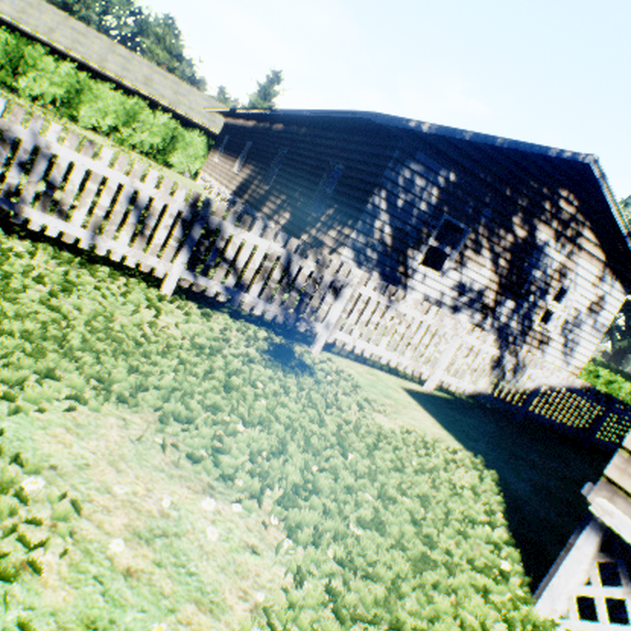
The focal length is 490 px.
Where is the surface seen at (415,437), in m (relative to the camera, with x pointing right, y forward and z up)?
(1.24, 6.19, -1.48)

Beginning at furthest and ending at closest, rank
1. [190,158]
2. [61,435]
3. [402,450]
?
1. [190,158]
2. [402,450]
3. [61,435]

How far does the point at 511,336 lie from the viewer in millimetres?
14815

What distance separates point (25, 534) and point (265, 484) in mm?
1678

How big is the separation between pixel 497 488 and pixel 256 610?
3936 millimetres

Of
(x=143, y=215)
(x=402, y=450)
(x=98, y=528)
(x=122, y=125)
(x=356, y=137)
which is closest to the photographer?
(x=98, y=528)

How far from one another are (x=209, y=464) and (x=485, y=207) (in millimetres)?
11290

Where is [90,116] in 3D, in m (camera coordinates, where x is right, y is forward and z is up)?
(-12.68, 26.48, 11.29)

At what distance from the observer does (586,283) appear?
15151 mm

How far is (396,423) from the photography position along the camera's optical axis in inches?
252

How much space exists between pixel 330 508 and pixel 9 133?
16.7 feet

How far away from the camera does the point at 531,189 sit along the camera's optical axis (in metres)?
13.0

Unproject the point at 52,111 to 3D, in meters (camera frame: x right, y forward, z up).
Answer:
(-14.78, 26.35, 11.50)

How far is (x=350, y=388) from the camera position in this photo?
6749mm

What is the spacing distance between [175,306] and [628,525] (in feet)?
16.9

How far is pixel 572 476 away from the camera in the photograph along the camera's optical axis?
822 centimetres

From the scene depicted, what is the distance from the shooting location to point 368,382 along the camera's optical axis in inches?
297

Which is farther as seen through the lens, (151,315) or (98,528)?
(151,315)

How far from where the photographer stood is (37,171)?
17.7ft

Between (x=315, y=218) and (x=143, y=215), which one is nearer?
(x=143, y=215)

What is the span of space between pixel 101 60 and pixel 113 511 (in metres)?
33.2

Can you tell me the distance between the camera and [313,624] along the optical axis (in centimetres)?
272

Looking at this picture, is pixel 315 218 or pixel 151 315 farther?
pixel 315 218
